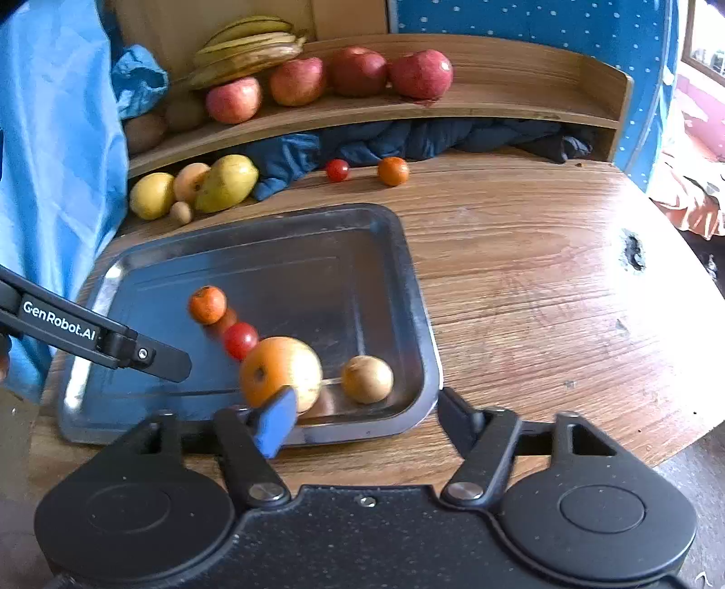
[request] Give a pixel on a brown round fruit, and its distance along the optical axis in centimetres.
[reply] (367, 378), 18.2 cm
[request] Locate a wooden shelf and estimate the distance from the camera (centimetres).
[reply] (499, 104), 30.5 cm
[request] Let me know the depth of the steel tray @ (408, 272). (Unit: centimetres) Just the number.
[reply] 23.6
